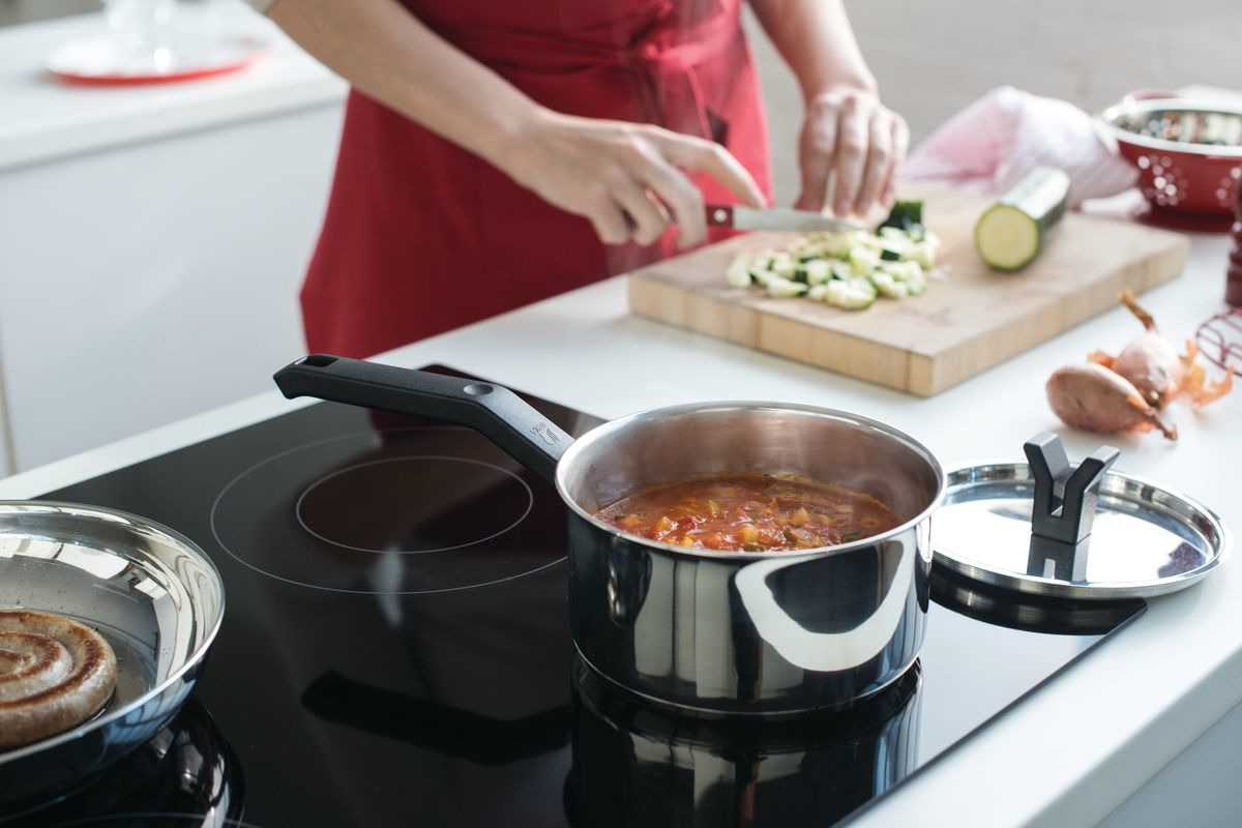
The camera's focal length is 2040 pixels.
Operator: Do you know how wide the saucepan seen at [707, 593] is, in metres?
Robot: 0.15 metres
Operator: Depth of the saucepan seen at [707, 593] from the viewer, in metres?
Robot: 0.93 metres
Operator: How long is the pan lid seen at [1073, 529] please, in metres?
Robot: 0.16 metres
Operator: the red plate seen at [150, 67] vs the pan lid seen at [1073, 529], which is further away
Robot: The red plate
